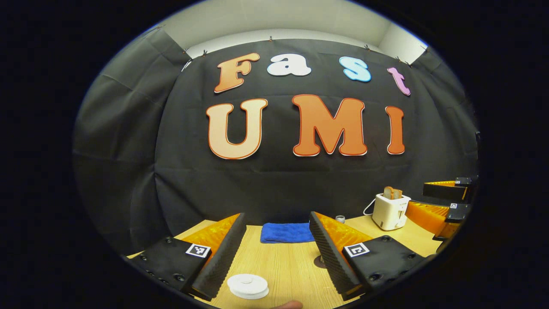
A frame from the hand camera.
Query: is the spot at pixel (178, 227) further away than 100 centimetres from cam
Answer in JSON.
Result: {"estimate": false}
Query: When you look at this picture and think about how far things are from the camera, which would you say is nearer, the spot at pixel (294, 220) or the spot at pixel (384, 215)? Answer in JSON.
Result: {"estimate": "spot at pixel (384, 215)"}
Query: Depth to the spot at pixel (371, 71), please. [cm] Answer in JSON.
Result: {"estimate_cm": 52.3}
